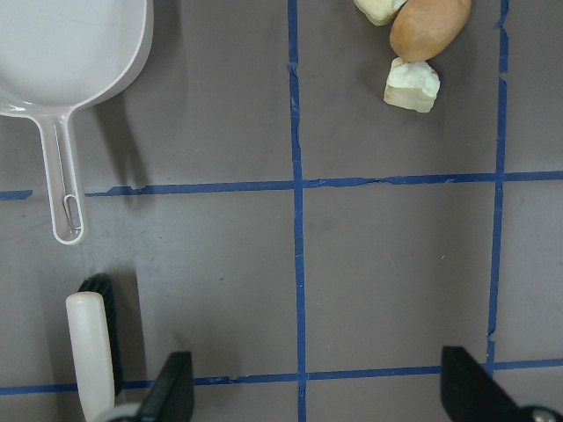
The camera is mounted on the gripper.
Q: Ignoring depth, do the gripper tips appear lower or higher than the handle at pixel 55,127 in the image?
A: Lower
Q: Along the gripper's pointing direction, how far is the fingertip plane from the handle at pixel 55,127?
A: 250 millimeters
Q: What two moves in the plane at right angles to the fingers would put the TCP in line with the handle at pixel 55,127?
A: Left 234 millimeters; up 112 millimeters
